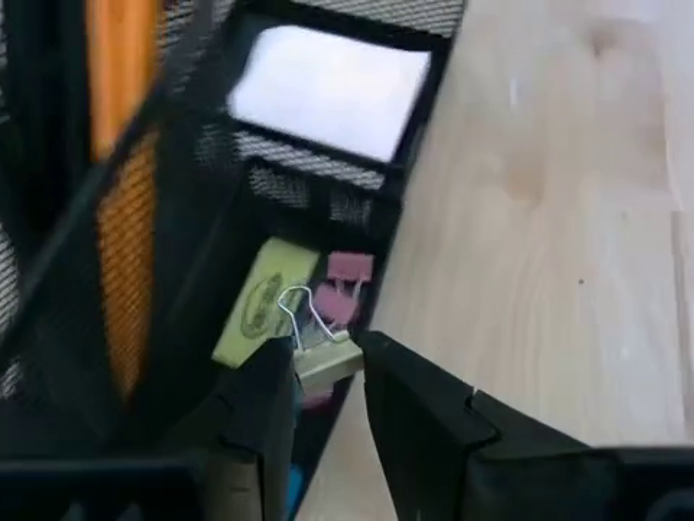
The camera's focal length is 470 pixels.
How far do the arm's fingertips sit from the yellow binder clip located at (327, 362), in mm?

8

